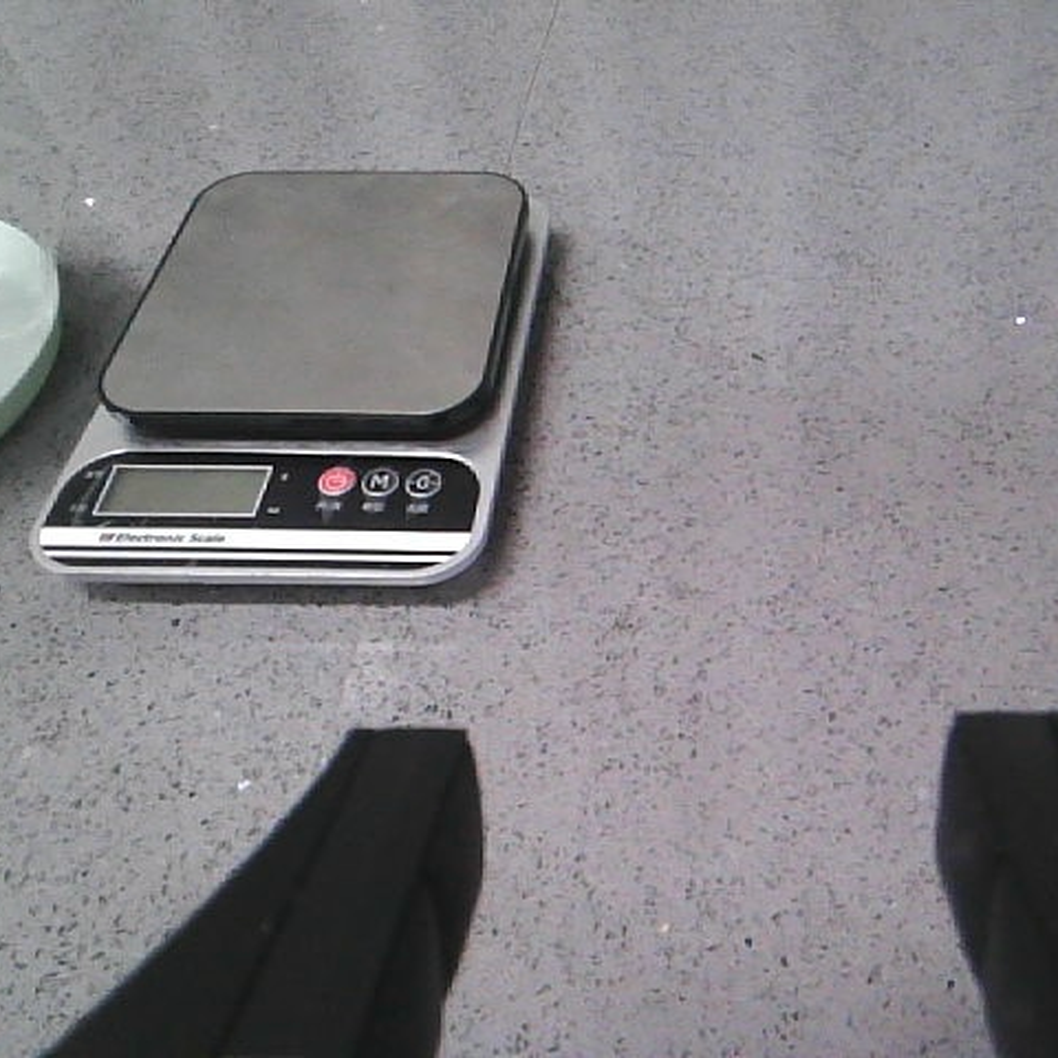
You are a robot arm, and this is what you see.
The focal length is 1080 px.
The scale width? [inches] Roughly is fine. Number only. 6
